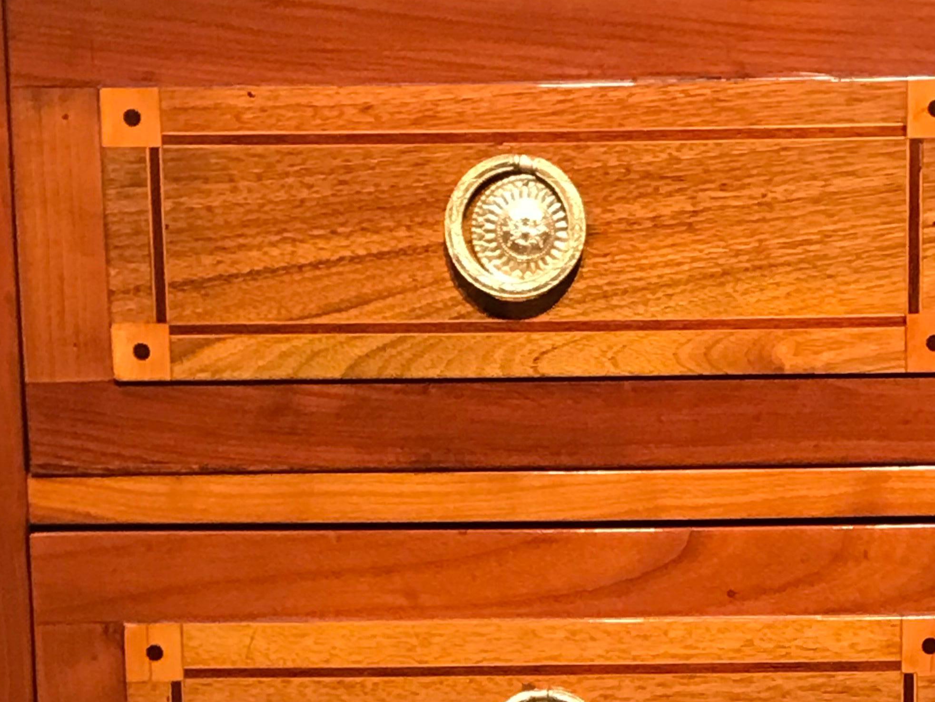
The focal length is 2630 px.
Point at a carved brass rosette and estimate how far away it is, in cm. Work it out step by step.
Location: (515, 226)
Endpoints: (512, 302), (518, 155)
Apparent size = sqrt((518 - 512)**2 + (302 - 155)**2) = 147 px
True size ~ 6.3 cm
Depth = focal length * true size / apparent size = 2630 * 6.3 / 147 = 112.7 cm
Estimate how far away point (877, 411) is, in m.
1.138
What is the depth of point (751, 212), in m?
1.125
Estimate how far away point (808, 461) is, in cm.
114.2
